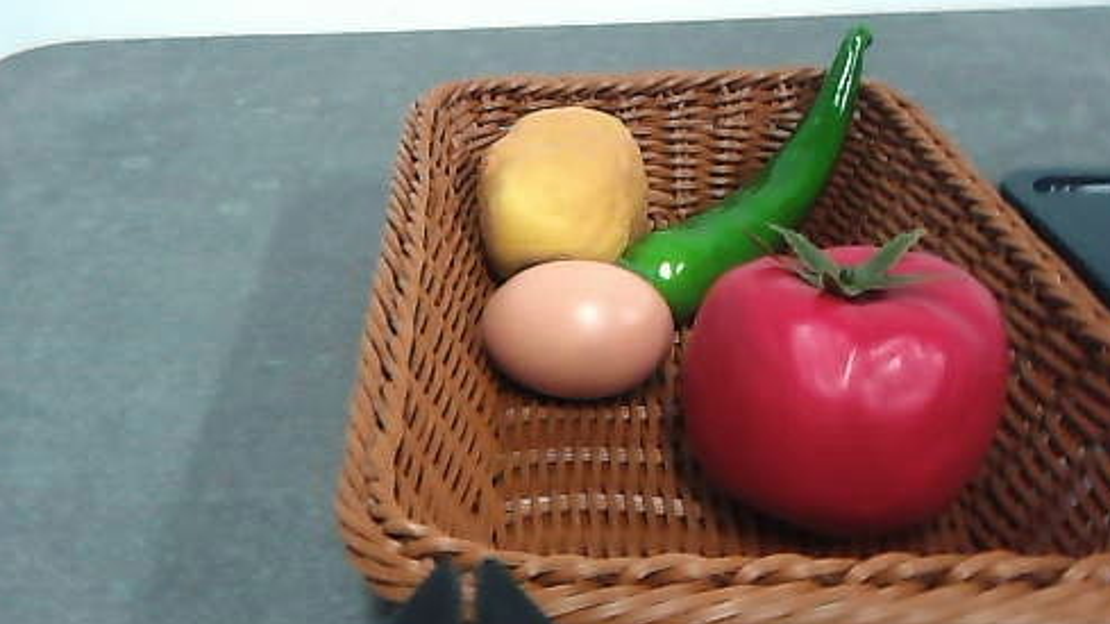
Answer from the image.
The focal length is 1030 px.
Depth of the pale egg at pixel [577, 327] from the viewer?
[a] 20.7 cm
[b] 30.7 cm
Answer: b
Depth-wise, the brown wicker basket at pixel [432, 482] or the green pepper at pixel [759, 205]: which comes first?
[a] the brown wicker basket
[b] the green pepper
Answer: a
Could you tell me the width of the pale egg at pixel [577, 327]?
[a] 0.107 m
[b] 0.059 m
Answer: b
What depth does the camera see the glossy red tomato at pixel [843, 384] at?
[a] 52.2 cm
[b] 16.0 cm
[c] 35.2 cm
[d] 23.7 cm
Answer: d
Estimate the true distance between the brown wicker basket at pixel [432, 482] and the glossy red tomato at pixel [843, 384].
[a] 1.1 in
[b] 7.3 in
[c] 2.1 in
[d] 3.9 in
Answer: d
